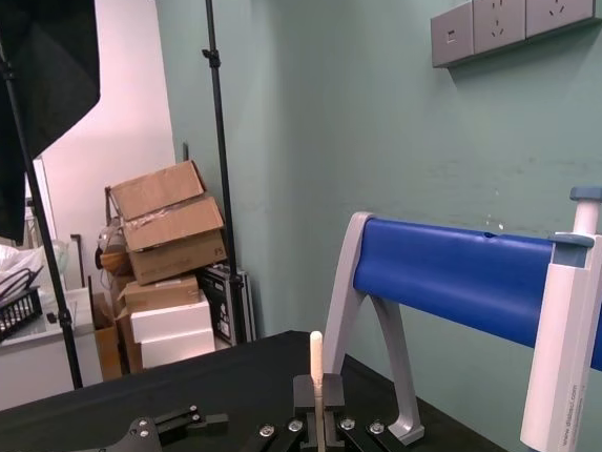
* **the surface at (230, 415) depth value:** 55 cm
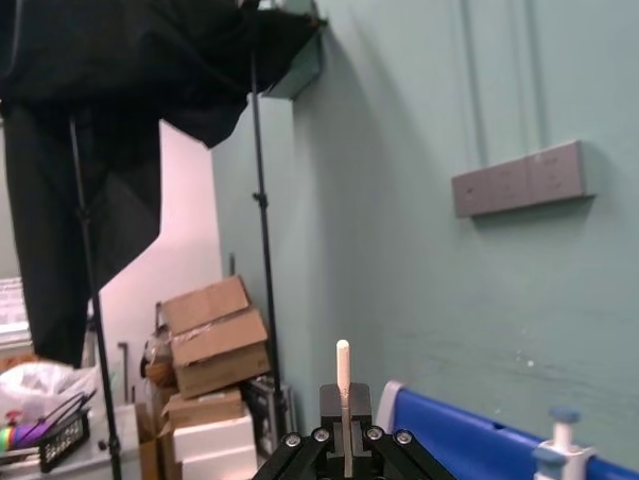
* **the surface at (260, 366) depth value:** 188 cm
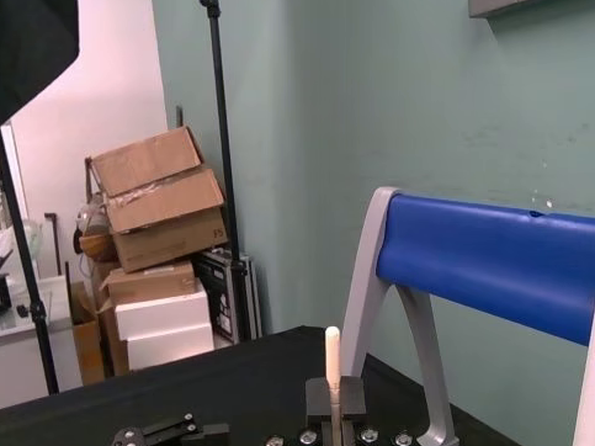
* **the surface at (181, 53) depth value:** 224 cm
